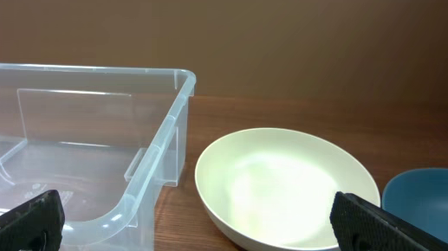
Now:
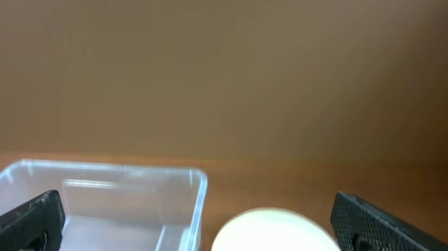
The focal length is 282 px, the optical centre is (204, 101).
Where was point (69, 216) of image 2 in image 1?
[26, 139]
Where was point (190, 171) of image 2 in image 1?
[173, 72]
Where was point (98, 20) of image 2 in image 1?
out of view
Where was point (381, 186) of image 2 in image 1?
[392, 123]
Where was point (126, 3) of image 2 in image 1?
out of view
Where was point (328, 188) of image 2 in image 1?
[333, 122]
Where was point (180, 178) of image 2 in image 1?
[163, 79]
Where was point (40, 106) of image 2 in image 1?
[5, 27]
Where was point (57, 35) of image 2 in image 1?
out of view
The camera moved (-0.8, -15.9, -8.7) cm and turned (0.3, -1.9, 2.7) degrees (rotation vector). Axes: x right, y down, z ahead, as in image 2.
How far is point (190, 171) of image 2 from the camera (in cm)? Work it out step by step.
In image 1: (173, 72)
Lens distortion: small
With the camera's turn undone = (173, 72) rotated by (-0.3, 1.9, -2.7) degrees = (181, 75)
Disparity in y = 75 - 171 = -96 px
Pixels from centre = 75 - 101 = -26 px
Depth = (focal length * move down - pixels from centre * move ahead) / disparity = (282 * (-15.9) - (-26) * (-8.7)) / (-96) = (-4483.8 - 226.2) / (-96) = -4710 / (-96) = 49.1 cm
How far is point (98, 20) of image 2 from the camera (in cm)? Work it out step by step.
In image 1: out of view, so can't triangulate
Estimated depth: about 61.3 cm
